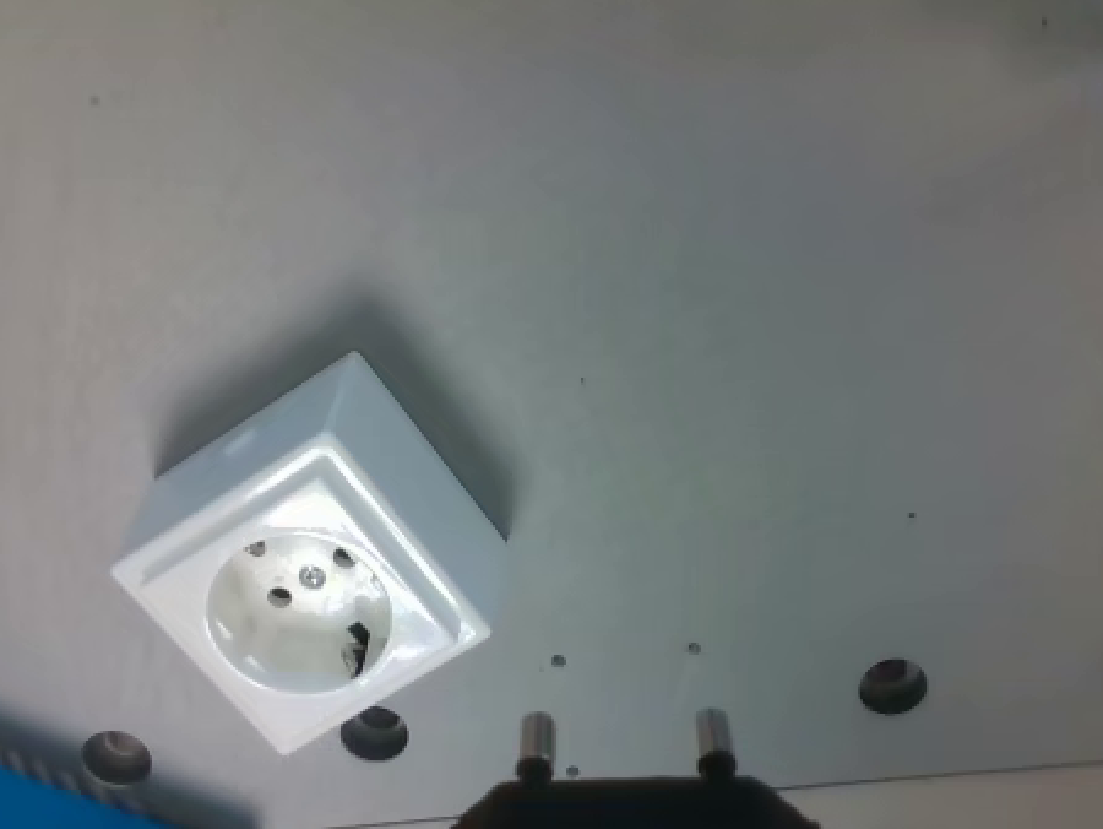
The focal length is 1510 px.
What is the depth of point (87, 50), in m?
0.317
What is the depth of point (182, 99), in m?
0.322
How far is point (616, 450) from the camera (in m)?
0.360
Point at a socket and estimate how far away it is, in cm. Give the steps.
Pixel: (314, 557)
Edges: (191, 659), (443, 464)
Apparent span = sqrt((443 - 191)^2 + (659 - 464)^2) = 319 px
Actual span ≈ 7.2 cm
Depth = focal length * actual span / apparent span = 1510 * 7.2 / 319 = 34.1 cm
